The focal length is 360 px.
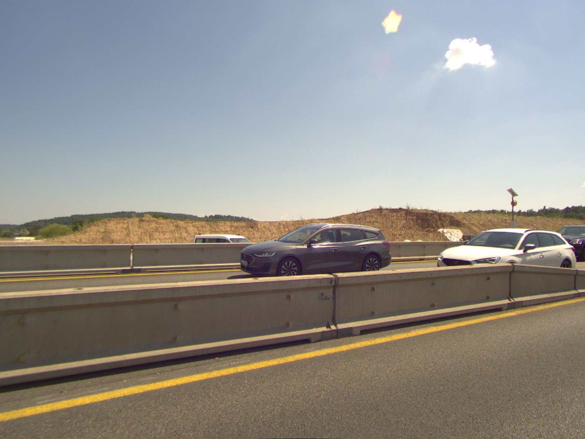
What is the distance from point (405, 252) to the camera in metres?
15.4

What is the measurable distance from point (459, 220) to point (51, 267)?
211ft

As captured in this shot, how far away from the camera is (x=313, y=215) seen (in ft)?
215

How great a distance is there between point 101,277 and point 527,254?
10763mm

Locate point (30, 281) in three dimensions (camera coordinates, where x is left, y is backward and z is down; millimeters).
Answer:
(6052, -8434, 1374)

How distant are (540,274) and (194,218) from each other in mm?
54830

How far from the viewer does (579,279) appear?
8105 millimetres

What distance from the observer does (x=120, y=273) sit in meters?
9.81

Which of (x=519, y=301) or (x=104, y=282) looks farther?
(x=104, y=282)

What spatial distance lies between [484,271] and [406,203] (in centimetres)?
6498

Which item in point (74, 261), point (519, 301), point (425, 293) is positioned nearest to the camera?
point (425, 293)

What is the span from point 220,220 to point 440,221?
3837 cm

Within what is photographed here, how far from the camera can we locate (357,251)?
10.2 meters

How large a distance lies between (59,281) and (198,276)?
3148 mm

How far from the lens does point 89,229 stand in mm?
48370

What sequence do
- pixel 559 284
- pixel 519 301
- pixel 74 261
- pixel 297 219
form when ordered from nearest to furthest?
1. pixel 519 301
2. pixel 559 284
3. pixel 74 261
4. pixel 297 219

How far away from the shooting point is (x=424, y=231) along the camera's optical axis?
60.3 meters

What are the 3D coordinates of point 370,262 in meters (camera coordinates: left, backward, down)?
(-2.28, -10.52, 1.22)

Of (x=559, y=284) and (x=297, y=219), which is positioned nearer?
(x=559, y=284)

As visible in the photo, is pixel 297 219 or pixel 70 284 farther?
pixel 297 219

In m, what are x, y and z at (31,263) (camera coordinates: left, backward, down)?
(6.80, -9.53, 1.11)

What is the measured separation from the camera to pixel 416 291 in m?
5.59

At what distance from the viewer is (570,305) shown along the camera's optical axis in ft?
22.0
